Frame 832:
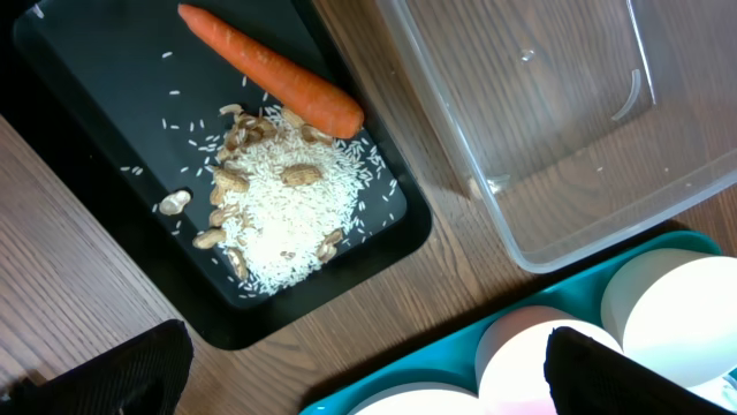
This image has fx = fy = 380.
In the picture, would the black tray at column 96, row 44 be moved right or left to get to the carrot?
right
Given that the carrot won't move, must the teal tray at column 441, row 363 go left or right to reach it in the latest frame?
left
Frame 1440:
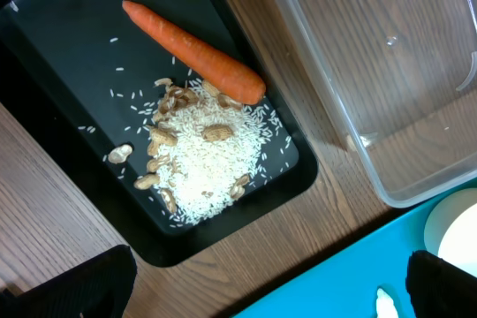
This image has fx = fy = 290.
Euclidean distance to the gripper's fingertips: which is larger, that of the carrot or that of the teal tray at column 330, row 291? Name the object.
the teal tray
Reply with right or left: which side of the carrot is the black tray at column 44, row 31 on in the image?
left
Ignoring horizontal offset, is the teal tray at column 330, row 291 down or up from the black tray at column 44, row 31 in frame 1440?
down
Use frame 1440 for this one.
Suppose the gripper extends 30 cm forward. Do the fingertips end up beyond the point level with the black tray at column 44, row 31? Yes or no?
yes
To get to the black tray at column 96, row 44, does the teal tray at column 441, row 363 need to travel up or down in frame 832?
up
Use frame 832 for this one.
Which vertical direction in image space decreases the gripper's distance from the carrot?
up
